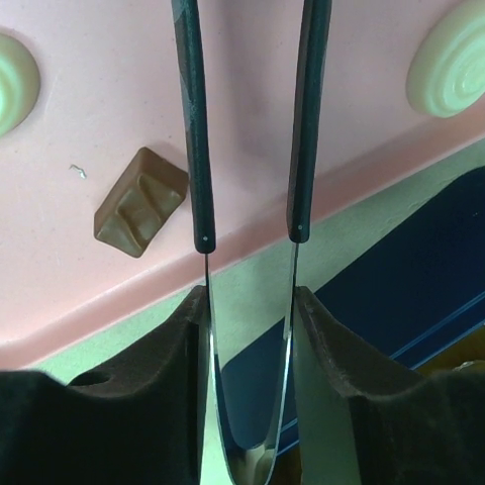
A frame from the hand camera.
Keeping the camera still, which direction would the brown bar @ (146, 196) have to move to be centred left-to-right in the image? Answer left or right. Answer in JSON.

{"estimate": "right"}

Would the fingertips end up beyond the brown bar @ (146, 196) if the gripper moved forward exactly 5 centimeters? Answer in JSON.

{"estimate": true}

